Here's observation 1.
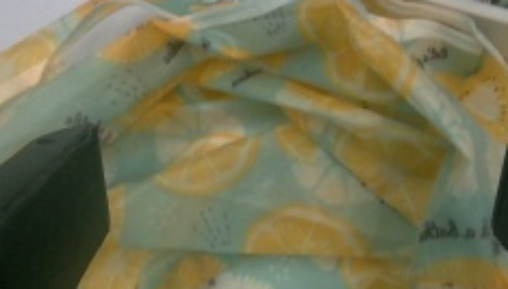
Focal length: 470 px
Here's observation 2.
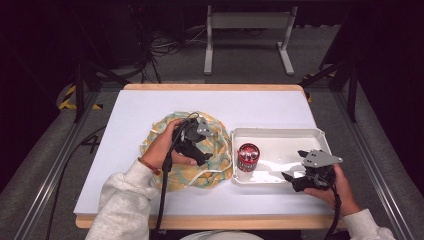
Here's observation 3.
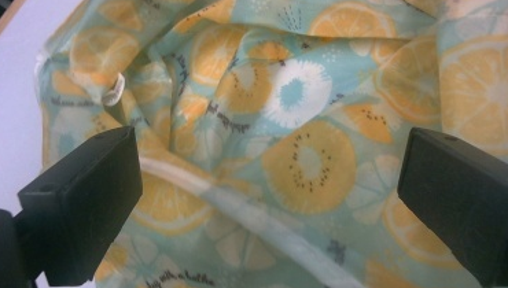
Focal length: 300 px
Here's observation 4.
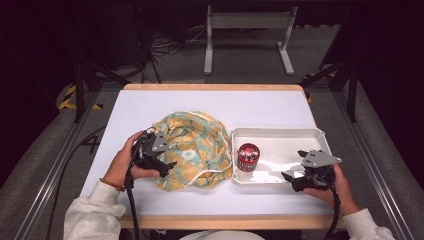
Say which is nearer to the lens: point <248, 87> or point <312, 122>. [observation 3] Point <312, 122> is closest.
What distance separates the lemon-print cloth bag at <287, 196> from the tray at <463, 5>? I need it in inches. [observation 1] roughly 3.8in
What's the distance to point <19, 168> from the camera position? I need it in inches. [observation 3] 9.2in, roughly.
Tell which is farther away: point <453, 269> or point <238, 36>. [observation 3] Point <238, 36> is further.
